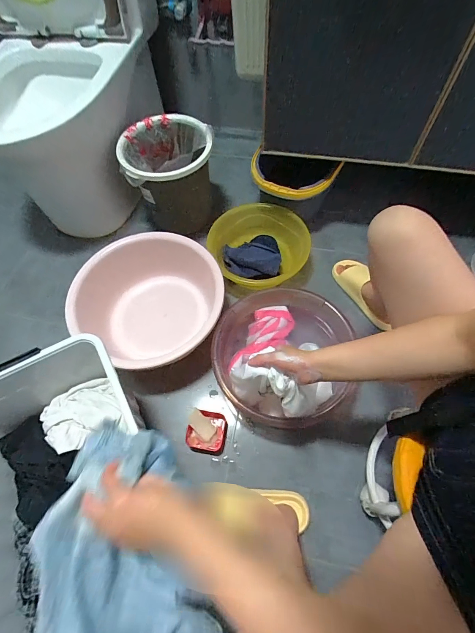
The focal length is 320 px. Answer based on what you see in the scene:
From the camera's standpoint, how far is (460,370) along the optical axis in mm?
411

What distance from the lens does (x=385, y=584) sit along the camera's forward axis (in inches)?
15.06

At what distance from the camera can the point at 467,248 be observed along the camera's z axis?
1.012 meters

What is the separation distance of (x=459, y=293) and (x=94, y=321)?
0.784 meters

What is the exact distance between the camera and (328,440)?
0.754 meters

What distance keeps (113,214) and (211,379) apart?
63.1cm

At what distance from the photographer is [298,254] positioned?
1.002m

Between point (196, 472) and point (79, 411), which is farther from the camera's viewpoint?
point (196, 472)

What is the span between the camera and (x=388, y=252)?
0.501 m

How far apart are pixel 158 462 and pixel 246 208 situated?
77.0cm

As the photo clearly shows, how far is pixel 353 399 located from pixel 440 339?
1.207 ft

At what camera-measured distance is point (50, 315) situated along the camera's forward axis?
971mm

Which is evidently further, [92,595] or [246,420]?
[246,420]

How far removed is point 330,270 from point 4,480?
0.951 metres

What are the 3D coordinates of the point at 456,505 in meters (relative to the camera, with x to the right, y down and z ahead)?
(0.269, 0.232, 0.388)

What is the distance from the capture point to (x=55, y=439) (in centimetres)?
58.2

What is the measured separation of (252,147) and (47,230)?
859 mm

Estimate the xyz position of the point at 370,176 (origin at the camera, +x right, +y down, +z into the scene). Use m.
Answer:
(0.383, -0.403, 0.911)

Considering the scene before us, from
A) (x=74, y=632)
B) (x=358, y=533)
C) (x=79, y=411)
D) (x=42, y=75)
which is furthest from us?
(x=42, y=75)

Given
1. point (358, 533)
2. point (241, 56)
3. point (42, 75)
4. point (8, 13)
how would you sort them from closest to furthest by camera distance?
point (358, 533), point (241, 56), point (8, 13), point (42, 75)

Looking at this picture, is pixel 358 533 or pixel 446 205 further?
pixel 446 205

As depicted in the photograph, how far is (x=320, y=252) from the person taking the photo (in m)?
0.989

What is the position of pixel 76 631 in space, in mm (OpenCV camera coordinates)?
(-188, 368, 369)
